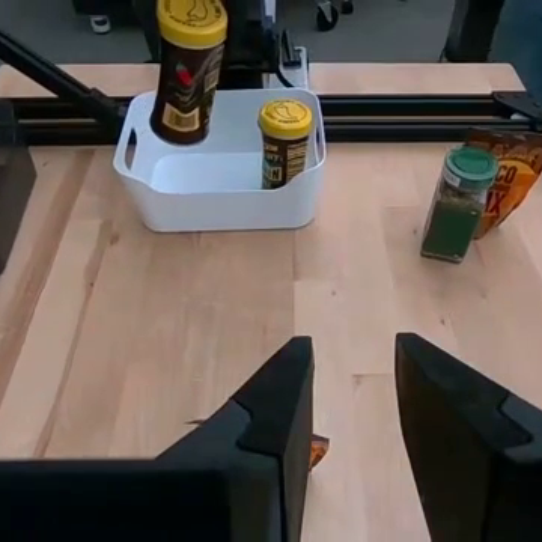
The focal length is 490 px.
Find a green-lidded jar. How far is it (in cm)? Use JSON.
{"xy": [468, 173], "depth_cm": 40.3}
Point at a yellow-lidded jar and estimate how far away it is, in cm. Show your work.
Position in the image: (285, 113)
Edge pixels: (286, 100), (286, 182)
Apparent span = 182 - 100 = 82 px
Physical span ≈ 7.6 cm
Distance = focal length * physical span / apparent span = 490 * 7.6 / 82 = 45.4 cm
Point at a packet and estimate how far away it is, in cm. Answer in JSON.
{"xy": [521, 149], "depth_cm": 42.3}
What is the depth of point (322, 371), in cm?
40.5
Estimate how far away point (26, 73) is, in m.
0.515
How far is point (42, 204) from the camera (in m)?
0.526
